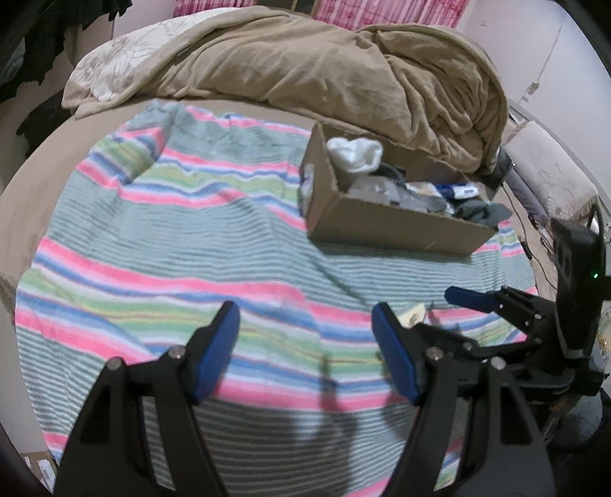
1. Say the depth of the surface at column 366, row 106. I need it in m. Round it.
roughly 0.43m
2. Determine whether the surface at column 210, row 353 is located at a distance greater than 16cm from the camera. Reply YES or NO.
NO
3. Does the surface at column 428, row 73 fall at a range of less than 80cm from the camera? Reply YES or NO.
YES
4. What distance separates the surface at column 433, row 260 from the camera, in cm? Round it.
roughly 25cm
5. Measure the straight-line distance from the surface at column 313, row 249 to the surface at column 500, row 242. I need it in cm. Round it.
roughly 46cm
